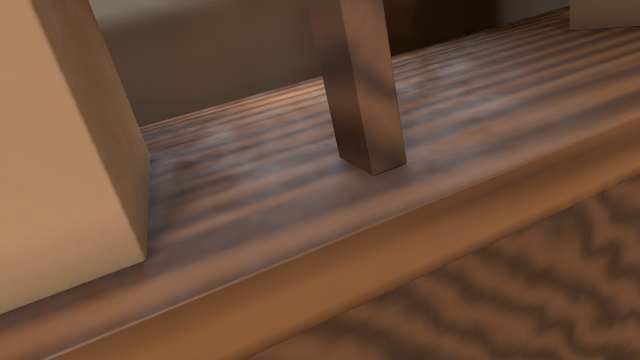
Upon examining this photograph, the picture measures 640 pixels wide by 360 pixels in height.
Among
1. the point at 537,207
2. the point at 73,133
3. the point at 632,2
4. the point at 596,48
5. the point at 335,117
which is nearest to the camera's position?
the point at 73,133

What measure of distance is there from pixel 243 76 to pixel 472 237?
724mm

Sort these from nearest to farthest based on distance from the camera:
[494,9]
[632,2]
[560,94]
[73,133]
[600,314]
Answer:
[73,133]
[560,94]
[600,314]
[632,2]
[494,9]

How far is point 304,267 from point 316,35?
0.176m

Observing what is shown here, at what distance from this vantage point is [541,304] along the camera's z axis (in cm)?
42.4

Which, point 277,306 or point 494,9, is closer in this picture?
point 277,306

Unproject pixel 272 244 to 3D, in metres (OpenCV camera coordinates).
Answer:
(-0.028, 0.037, 0.234)

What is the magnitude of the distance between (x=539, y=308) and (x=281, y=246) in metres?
0.333

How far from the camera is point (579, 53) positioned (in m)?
0.515

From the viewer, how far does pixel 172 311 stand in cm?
20.0

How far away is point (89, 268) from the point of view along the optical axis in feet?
0.780

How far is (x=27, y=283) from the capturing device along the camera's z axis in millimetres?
228

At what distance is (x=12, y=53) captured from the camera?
19.7 cm

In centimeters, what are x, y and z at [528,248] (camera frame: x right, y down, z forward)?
(20.2, 6.6, 39.2)

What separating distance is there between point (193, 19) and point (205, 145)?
43.6cm

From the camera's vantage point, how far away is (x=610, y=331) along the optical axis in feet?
1.604

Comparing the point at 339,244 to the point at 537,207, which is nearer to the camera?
the point at 339,244

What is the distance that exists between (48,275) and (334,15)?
233 mm

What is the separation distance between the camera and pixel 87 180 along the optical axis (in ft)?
0.737

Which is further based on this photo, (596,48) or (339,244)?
(596,48)

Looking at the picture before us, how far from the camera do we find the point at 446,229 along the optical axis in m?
0.252

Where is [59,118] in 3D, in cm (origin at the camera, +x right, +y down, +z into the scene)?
(-13.6, -3.2, 21.2)

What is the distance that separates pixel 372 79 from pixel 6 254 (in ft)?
0.781
